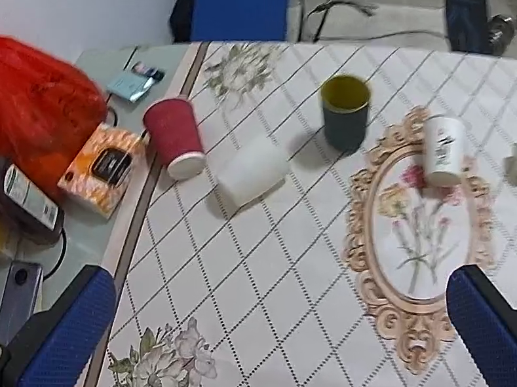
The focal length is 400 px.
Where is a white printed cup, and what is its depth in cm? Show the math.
Location: (442, 150)
Edges: (441, 189), (446, 116)
Span in pixels = sqrt((446 - 441)**2 + (189 - 116)**2) = 73 px
Real span ~ 10.3 cm
Distance from the camera = focal length * real span / span in pixels = 400 * 10.3 / 73 = 56.4 cm
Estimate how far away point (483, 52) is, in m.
1.52
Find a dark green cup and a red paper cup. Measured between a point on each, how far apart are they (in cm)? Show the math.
Dark green cup: at (344, 114), depth ~ 53.5 cm
Red paper cup: at (177, 137), depth ~ 58.2 cm
Offset across the image ~ 24.0 cm
Depth offset = 58.2 - 53.5 = 4.7 cm
Total distance = sqrt(offset across the image**2 + depth offset**2) = sqrt(24.0**2 + 4.7**2) = 24.5 cm
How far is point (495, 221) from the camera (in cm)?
50.9
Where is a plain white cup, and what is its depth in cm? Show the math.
Location: (252, 169)
Edges: (226, 199), (279, 146)
Span in pixels = sqrt((279 - 226)**2 + (199 - 146)**2) = 75 px
Real span ~ 10.2 cm
Distance from the camera = focal length * real span / span in pixels = 400 * 10.2 / 75 = 54.4 cm
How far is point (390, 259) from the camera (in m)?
0.50
